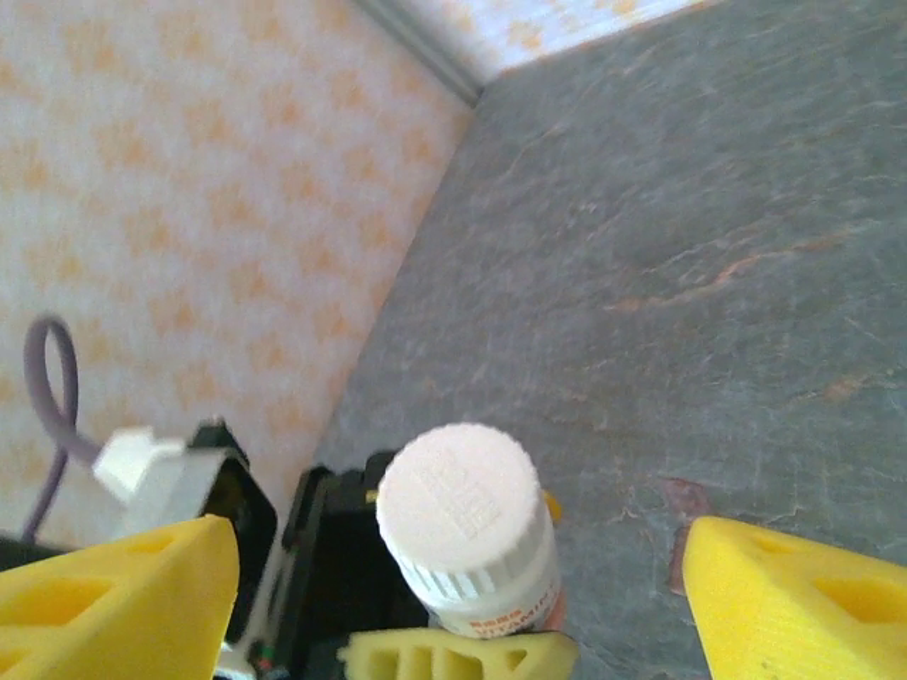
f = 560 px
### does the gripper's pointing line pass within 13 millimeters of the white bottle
No.

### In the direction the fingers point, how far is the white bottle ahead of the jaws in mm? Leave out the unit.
31

